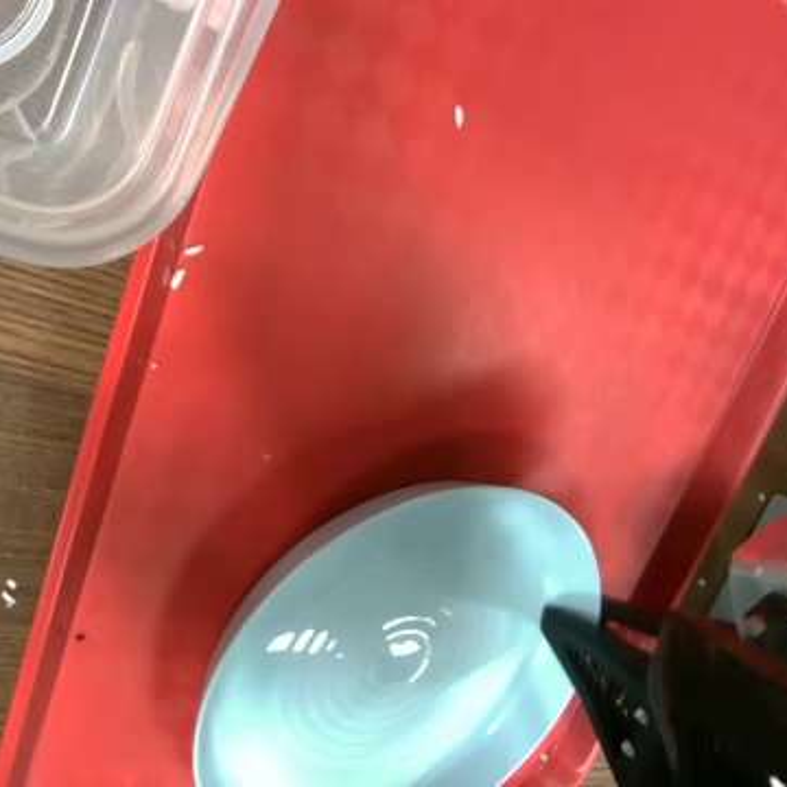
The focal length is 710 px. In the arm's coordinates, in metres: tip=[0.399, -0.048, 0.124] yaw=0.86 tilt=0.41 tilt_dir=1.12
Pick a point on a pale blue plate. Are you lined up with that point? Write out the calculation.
Pale blue plate: at (388, 685)
Going straight down, the gripper lands at: (134, 362)
Offset right in the image ≈ 0.092 m
Offset up in the image ≈ -0.150 m
Image right, in the arm's axes = (cos(yaw), sin(yaw)) = (cos(0.86), sin(0.86)) = (0.652, 0.758)
Image up, in the arm's axes = (-sin(yaw), cos(yaw)) = (-0.758, 0.652)
Move = offset right × image right + offset up × image up = 0.092 × (0.652, 0.758) + (-0.150) × (-0.758, 0.652) = (0.174, -0.028) m
Goal = tip + move = (0.399, -0.048) + (0.174, -0.028) = (0.573, -0.076) m
Distance to move = √(0.174² + (-0.028)²) = 0.176 m
Lined up (within 0.02 m)? 0.176 ≥ 0.02, so no
